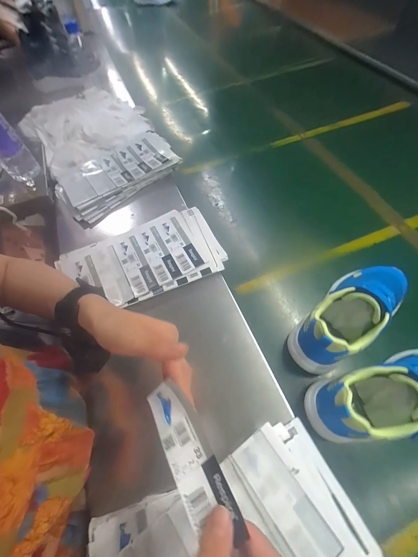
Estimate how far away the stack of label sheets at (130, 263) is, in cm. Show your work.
Edge pixels: (66, 274), (204, 219)
Physical span ≈ 26.9 cm
Apparent span = sqrt((204 - 66)^2 + (274 - 219)^2) = 149 px
Focal length ≈ 240 px
Depth = focal length * physical span / apparent span = 240 * 26.9 / 149 = 43.3 cm
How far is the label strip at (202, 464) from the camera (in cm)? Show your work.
Edge pixels: (161, 383), (235, 547)
Physical span ≈ 14.8 cm
Apparent span = sqrt((235 - 161)^2 + (547 - 383)^2) = 180 px
Depth = focal length * physical span / apparent span = 240 * 14.8 / 180 = 19.7 cm
